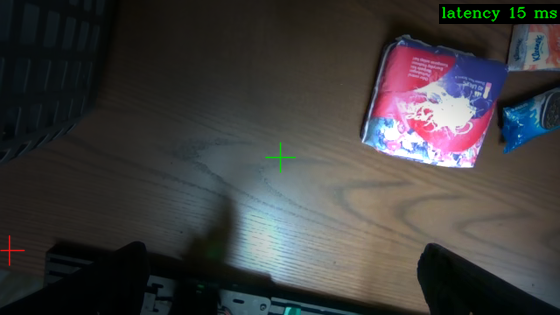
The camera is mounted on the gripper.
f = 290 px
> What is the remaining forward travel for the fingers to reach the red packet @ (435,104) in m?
0.229m.
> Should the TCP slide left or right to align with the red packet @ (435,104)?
Right.
